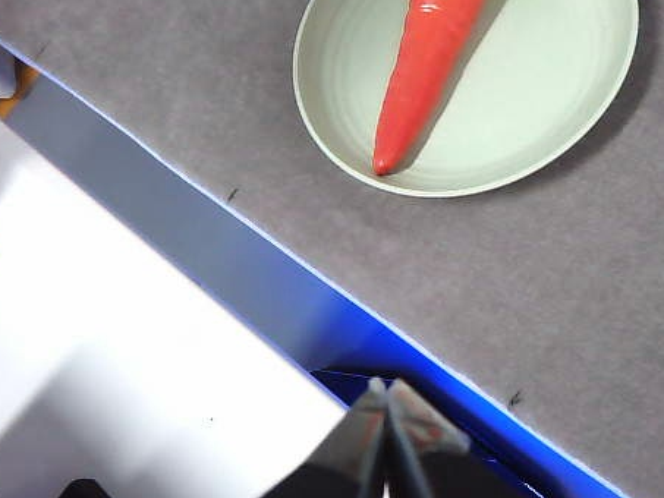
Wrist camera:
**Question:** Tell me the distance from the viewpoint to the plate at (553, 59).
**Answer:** 376 millimeters

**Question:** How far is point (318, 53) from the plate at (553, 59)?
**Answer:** 144 millimeters

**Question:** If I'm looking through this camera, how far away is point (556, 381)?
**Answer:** 326 millimeters

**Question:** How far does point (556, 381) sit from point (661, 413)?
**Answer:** 51 millimeters

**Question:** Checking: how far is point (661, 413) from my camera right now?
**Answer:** 304 millimeters

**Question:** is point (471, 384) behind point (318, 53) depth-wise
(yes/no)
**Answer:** no

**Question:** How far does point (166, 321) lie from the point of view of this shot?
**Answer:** 419 millimeters

